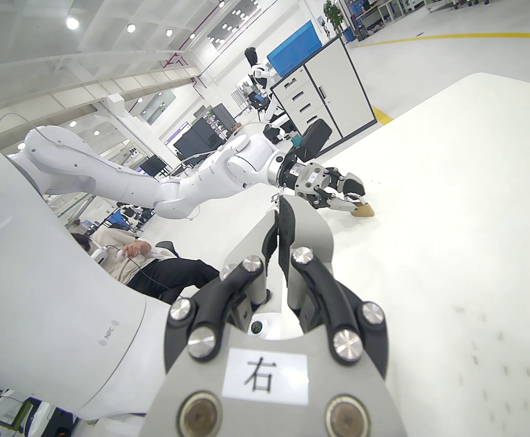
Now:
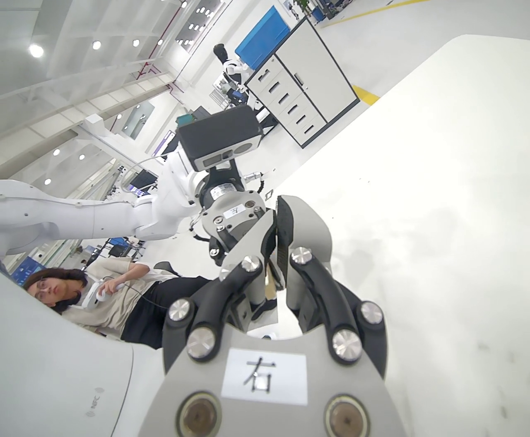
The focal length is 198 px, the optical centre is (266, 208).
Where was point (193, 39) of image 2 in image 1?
[224, 38]
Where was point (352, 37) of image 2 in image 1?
[377, 61]
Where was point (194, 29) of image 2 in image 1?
[227, 29]
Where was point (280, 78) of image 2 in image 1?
[305, 88]
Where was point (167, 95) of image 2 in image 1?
[190, 88]
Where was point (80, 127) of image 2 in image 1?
[101, 104]
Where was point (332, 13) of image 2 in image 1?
[362, 35]
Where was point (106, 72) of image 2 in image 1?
[136, 56]
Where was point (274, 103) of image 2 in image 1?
[295, 111]
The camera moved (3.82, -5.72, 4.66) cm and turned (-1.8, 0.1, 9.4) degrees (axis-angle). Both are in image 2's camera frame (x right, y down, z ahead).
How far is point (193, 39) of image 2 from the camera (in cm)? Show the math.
Same point in image 1: (224, 38)
Lens distortion: too large to triangulate
Estimated depth ≈ 534.9 cm
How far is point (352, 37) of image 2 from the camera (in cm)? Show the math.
Same point in image 1: (377, 61)
Lens distortion: too large to triangulate
Estimated depth ≈ 326.0 cm
